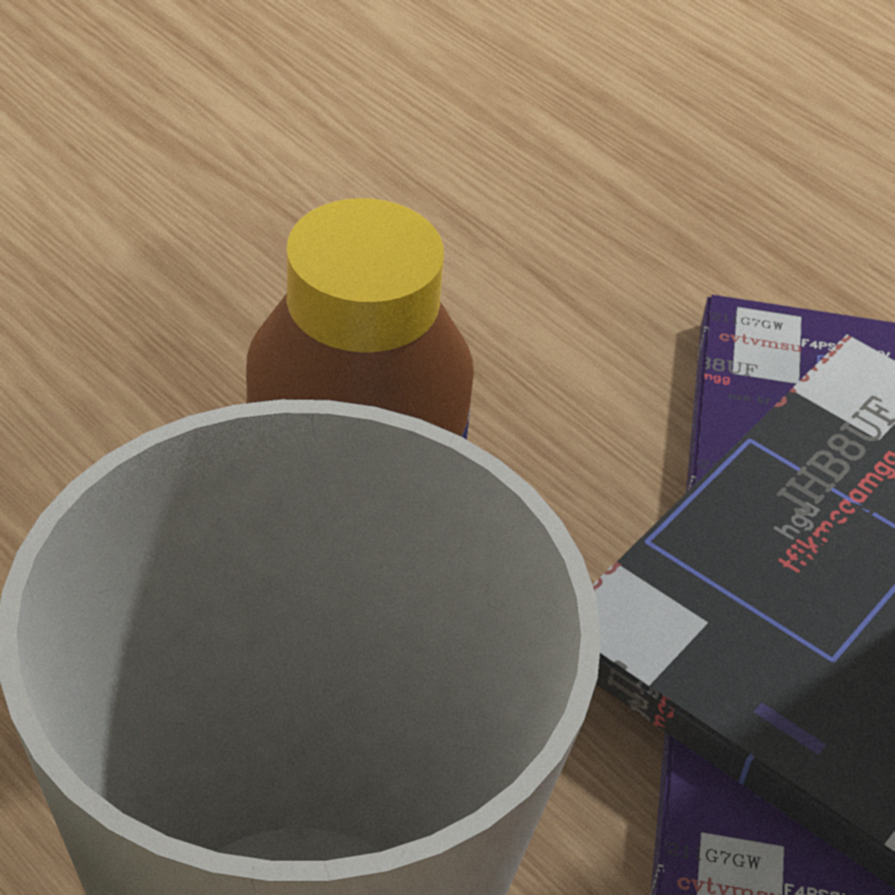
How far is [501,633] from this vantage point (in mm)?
311

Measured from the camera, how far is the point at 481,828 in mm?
252

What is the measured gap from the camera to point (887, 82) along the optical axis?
0.57 metres

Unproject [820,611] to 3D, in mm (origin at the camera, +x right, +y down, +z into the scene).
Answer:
(81, 36, 399)

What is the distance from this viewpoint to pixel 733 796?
376 mm

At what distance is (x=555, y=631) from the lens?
29.0cm

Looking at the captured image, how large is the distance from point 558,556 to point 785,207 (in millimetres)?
267

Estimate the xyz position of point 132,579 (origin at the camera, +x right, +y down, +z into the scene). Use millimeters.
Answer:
(-53, 22, 309)

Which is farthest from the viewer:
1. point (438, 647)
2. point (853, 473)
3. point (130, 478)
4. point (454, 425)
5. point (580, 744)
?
point (853, 473)

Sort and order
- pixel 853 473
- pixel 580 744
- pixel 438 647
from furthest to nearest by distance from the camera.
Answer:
pixel 853 473, pixel 580 744, pixel 438 647

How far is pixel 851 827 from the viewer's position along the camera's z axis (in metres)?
0.36

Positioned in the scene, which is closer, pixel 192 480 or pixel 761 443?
pixel 192 480

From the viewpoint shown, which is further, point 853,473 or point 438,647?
point 853,473

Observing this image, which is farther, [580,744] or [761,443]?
[761,443]

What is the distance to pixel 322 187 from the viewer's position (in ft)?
1.70

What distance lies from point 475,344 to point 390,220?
0.417ft

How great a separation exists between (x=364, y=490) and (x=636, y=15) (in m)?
0.32

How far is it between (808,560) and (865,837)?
2.75 inches

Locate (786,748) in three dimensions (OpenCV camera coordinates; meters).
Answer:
(0.069, 0.062, 0.374)

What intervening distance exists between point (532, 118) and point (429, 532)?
26.2cm

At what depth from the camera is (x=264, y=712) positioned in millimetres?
349

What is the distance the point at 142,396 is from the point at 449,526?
0.17 m

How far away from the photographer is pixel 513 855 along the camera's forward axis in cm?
27.7
